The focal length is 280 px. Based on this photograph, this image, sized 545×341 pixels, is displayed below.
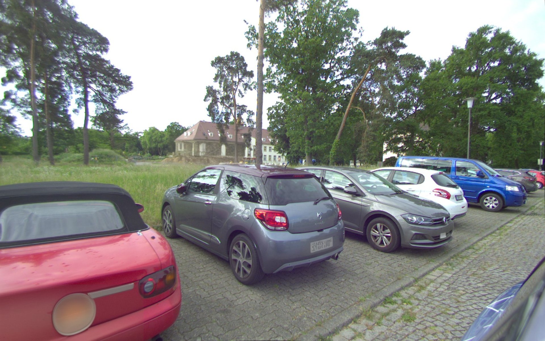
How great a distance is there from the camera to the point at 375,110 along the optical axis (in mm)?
39663

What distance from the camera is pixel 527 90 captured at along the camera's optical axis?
153ft

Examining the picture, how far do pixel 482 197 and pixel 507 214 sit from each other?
1.32m

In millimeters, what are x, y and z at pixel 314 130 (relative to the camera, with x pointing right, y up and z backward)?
(6853, 5336, -42055)

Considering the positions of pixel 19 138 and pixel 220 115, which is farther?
pixel 19 138

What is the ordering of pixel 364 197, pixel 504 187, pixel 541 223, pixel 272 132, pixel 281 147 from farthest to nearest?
pixel 281 147 → pixel 272 132 → pixel 504 187 → pixel 541 223 → pixel 364 197

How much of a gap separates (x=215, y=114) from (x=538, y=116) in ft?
179

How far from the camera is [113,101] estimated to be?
139ft

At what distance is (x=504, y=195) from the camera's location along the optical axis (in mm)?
10402

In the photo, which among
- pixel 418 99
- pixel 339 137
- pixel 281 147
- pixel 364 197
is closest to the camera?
pixel 364 197

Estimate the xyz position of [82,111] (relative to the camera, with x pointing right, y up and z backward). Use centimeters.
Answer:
(-2550, 729, -3861)

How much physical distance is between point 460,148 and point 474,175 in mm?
53370

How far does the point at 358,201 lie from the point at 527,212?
9545mm

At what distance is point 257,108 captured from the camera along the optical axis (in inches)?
760

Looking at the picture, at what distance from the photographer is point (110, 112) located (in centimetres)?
4096

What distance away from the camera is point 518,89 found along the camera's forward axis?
47.1 metres

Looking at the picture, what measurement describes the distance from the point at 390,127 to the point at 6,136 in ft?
315

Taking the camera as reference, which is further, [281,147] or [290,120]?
[281,147]

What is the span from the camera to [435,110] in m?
46.3

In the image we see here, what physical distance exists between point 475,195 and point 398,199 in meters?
7.95

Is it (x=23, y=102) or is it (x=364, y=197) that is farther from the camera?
(x=23, y=102)

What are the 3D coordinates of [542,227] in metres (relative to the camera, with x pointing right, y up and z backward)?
(7.14, -1.52, -7.35)

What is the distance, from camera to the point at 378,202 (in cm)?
525
